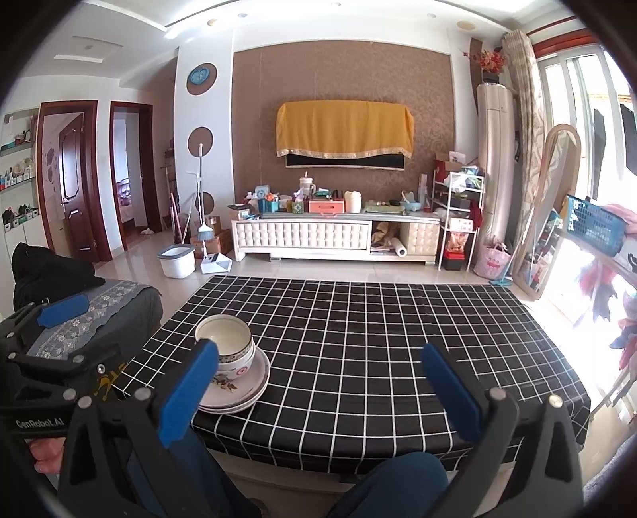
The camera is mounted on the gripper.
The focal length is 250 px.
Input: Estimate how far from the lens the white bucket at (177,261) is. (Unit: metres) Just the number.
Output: 1.67
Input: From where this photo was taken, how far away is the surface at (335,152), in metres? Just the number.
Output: 1.86
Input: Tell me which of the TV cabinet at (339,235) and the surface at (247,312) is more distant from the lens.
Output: TV cabinet at (339,235)
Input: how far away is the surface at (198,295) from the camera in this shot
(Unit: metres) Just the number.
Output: 0.73
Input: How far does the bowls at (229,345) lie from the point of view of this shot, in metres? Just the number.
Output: 0.38
